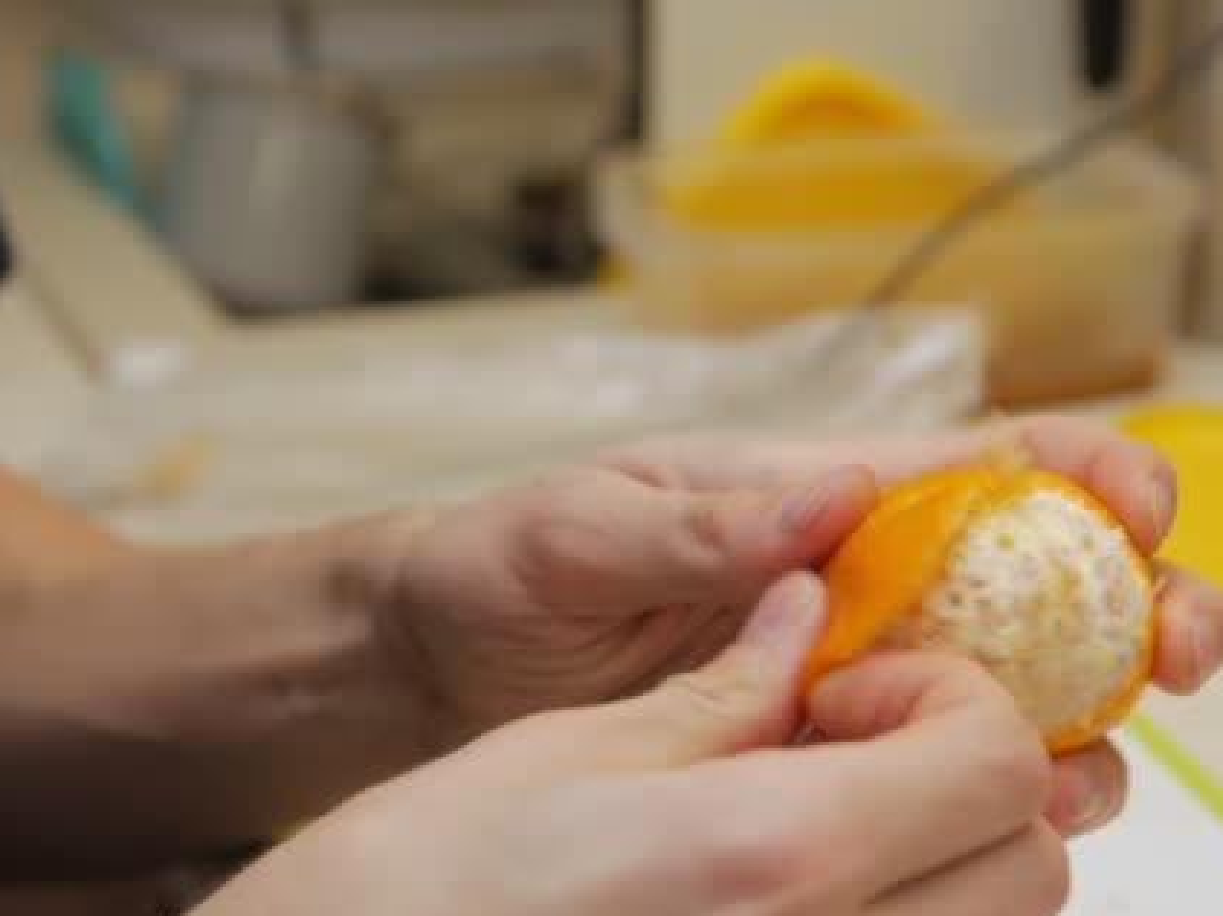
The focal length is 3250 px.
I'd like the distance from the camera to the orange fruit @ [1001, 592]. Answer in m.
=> ~0.655 m
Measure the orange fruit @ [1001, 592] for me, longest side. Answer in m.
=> ~0.066 m
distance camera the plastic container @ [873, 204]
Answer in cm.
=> ~104.9 cm
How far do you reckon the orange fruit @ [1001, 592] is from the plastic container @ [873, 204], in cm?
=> ~41.0 cm
